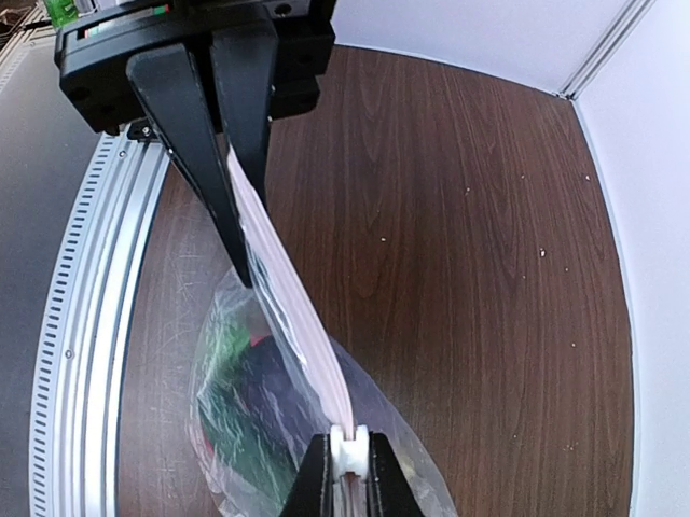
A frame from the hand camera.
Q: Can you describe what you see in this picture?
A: A black gripper holds the gathered top of a clear plastic bag with dark and green contents above a dark brown wood-grain surface, while another pair of black fingers closes around a white piece lower on the bag's neck.
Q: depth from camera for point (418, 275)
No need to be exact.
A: about 431 mm
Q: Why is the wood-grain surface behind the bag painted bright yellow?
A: It isn't yellow; the wood-grain surface is dark brown.
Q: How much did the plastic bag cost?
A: I can't tell from the photo.
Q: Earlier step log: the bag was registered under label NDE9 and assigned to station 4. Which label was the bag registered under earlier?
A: The bag was registered under label NDE9.
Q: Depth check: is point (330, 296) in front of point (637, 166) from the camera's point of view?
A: yes
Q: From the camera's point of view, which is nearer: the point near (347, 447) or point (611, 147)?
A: the point near (347, 447)
